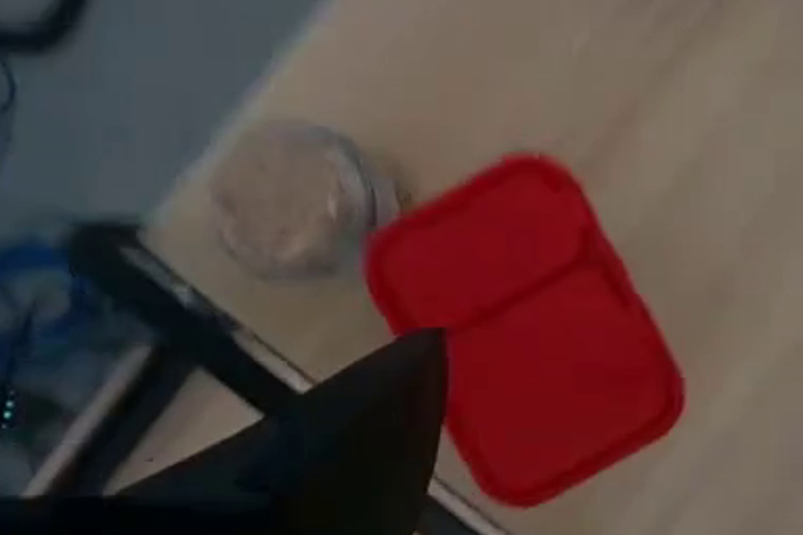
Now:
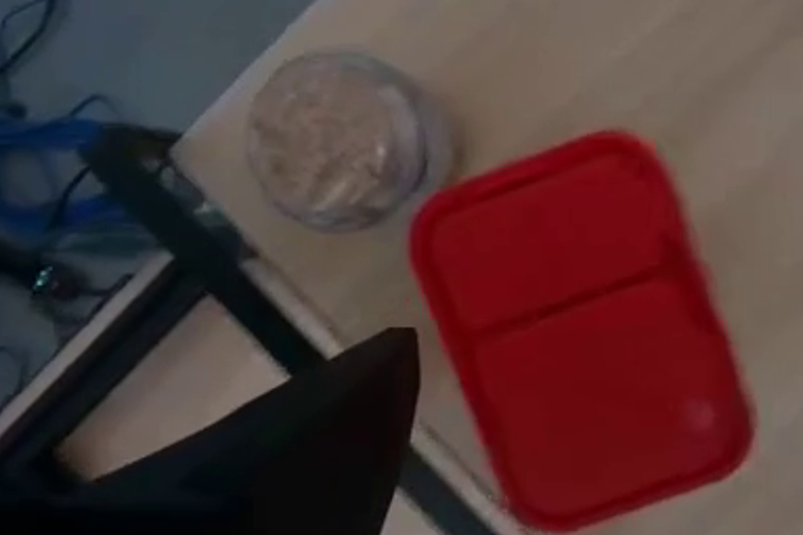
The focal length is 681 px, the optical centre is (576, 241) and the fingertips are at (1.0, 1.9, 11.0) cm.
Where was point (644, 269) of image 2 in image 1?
[568, 262]
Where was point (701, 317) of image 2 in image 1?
[622, 295]
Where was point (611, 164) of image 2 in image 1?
[529, 181]
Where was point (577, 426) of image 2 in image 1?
[529, 407]
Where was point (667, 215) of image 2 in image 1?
[583, 215]
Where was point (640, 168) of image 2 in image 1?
[556, 182]
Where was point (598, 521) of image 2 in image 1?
[560, 492]
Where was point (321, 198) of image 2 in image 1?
[284, 252]
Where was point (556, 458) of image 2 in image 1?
[515, 438]
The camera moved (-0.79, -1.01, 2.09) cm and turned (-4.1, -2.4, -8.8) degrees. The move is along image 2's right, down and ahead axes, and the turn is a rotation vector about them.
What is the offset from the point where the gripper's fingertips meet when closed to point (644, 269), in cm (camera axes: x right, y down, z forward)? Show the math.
Same point in image 1: (568, 262)
Lens distortion: small
Corrected for the turn = (568, 262) rotated by (4.1, 2.4, 8.8) degrees = (597, 214)
Disparity in y = 214 - 269 = -55 px
Pixels from centre = 214 - 241 = -27 px
Depth = (focal length × move down - pixels from centre × move ahead) / disparity = (681 × (-1.01) - (-27) × 2.09) / (-55) = (-687.81 - (-56.43)) / (-55) = -631.38 / (-55) = 11.5 cm
Right of the camera = (x - centre x) × depth / focal length = (644 - 576) × 11.5 / 681 = 1.1 cm
Down from the camera = (y - centre y) × depth / focal length = (269 - 241) × 11.5 / 681 = 0.5 cm
From the fingertips = (right, down, depth) - fingertips = (1.1, 0.5, 11.5) - (1.0, 1.9, 11.0) = (0.1, -1.4, 0.5) cm
Between the fingers? maybe
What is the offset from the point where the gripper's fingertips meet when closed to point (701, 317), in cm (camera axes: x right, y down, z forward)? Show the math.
Same point in image 1: (622, 295)
Lens distortion: small
Corrected for the turn = (622, 295) rotated by (4.1, 2.4, 8.8) degrees = (645, 255)
Disparity in y = 255 - 317 = -62 px
Pixels from centre = 255 - 241 = 14 px
Depth = (focal length × move down - pixels from centre × move ahead) / disparity = (681 × (-1.01) - 14 × 2.09) / (-62) = (-687.81 - 29.26) / (-62) = -717.07 / (-62) = 11.6 cm
Right of the camera = (x - centre x) × depth / focal length = (701 - 576) × 11.6 / 681 = 2.1 cm
Down from the camera = (y - centre y) × depth / focal length = (317 - 241) × 11.6 / 681 = 1.3 cm
From the fingertips = (right, down, depth) - fingertips = (2.1, 1.3, 11.6) - (1.0, 1.9, 11.0) = (1.1, -0.6, 0.6) cm
Between the fingers? maybe
